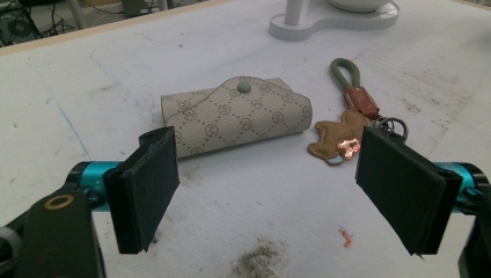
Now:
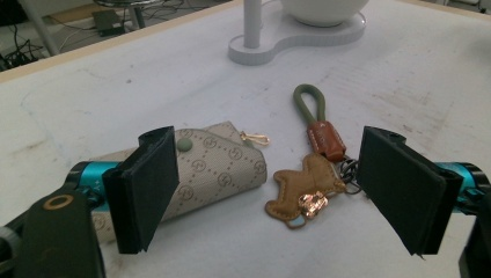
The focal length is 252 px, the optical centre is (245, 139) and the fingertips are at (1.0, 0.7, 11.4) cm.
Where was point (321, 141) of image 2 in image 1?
[357, 102]
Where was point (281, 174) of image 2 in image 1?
[322, 124]
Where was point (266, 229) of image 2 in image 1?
[309, 164]
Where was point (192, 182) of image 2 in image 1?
[252, 116]
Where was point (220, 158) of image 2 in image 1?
[274, 100]
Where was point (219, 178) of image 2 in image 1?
[273, 116]
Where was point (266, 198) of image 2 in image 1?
[309, 141]
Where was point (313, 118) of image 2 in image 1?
[349, 85]
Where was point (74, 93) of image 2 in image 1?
[134, 51]
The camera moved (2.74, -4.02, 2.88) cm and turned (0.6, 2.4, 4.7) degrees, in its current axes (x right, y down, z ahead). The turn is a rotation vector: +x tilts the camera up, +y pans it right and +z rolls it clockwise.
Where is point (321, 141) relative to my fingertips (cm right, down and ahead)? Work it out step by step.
In image 1: (357, 102)
Lens distortion: small
With the camera's turn undone = (357, 102) rotated by (-0.6, -2.4, -4.7) degrees = (341, 97)
Disparity in y = 97 - 141 = -44 px
Pixels from centre = 97 - 139 = -42 px
Depth = (focal length · move down - pixels from centre · move ahead) / disparity = (252 · (-4.02) - (-42) · 2.88) / (-44) = (-1013.04 - (-120.96)) / (-44) = -892.08 / (-44) = 20.3 cm
Right of the camera = (x - centre x) · depth / focal length = (321 - 245) · 20.3 / 252 = 6.1 cm
Down from the camera = (y - centre y) · depth / focal length = (141 - 139) · 20.3 / 252 = 0.2 cm
From the fingertips = (right, down, depth) - fingertips = (6.1, 0.2, 20.3) - (1.0, 0.7, 11.4) = (5.1, -0.5, 8.9) cm
Would the fingertips close on that exact spot? no
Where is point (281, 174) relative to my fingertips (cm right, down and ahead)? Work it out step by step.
In image 1: (322, 124)
Lens distortion: small
With the camera's turn undone = (322, 124) rotated by (-0.6, -2.4, -4.7) degrees = (309, 121)
Disparity in y = 121 - 174 = -53 px
Pixels from centre = 121 - 139 = -18 px
Depth = (focal length · move down - pixels from centre · move ahead) / disparity = (252 · (-4.02) - (-18) · 2.88) / (-53) = (-1013.04 - (-51.84)) / (-53) = -961.2 / (-53) = 18.1 cm
Right of the camera = (x - centre x) · depth / focal length = (281 - 245) · 18.1 / 252 = 2.6 cm
Down from the camera = (y - centre y) · depth / focal length = (174 - 139) · 18.1 / 252 = 2.5 cm
From the fingertips = (right, down, depth) - fingertips = (2.6, 2.5, 18.1) - (1.0, 0.7, 11.4) = (1.6, 1.8, 6.7) cm
Would the fingertips close on that exact spot? no
